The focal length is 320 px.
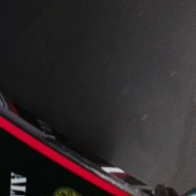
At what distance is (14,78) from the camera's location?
0.114 metres

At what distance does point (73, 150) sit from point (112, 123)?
41 millimetres

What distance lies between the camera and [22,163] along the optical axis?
0.085 meters

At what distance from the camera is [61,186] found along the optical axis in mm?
87

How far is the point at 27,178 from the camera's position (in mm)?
86

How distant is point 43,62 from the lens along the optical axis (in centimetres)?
11.6

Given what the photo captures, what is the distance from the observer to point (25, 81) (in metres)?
0.116

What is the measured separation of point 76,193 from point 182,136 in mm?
66

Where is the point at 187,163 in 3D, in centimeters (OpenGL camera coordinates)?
(4.1, -3.1, -14.1)

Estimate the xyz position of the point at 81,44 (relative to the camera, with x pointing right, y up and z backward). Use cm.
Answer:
(-0.6, 2.0, -11.9)

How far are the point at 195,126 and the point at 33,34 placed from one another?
0.081m

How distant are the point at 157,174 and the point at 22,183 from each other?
0.070m

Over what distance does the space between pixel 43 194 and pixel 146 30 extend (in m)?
0.075

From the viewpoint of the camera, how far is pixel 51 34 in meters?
0.115

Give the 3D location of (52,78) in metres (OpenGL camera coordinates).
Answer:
(-0.017, 0.007, -0.118)

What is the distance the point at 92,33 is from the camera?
0.120 m

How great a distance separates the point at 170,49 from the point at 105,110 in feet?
0.120

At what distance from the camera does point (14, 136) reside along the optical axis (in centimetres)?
8.3
